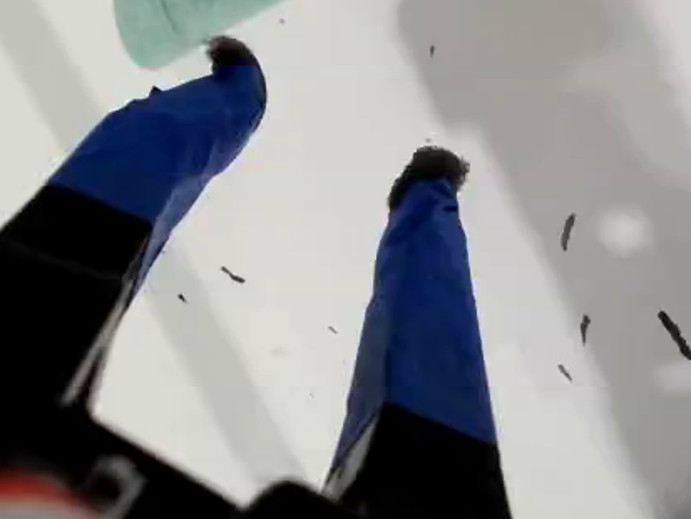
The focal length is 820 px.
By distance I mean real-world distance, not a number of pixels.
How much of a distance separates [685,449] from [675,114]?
0.340 ft

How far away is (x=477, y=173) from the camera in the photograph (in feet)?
0.83

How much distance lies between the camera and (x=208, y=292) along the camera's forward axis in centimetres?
33.3

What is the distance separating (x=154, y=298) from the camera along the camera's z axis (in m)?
0.35

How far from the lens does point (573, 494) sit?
27.7 cm

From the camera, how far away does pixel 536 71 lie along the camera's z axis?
0.23 m

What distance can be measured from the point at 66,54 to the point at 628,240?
22.6 cm

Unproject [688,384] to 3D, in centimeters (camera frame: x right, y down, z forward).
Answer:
(10.1, 3.7, 24.0)

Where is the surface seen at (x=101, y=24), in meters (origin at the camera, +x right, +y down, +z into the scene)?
(-0.091, -0.089, 0.312)

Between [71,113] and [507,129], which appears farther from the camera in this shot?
[71,113]

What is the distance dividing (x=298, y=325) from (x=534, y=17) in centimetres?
14.7

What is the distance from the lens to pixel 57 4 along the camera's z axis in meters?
0.32

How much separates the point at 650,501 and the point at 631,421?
0.094 ft

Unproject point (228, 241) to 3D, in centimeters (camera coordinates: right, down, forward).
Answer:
(-4.5, -0.7, 31.8)

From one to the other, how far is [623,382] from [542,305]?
0.03 m

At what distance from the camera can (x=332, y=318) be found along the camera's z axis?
0.30 meters

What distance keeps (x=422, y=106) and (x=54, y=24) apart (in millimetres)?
161

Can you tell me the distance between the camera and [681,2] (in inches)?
8.00

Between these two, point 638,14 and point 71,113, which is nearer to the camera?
point 638,14

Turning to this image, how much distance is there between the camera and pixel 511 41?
232 millimetres

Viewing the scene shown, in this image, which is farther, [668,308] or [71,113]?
[71,113]
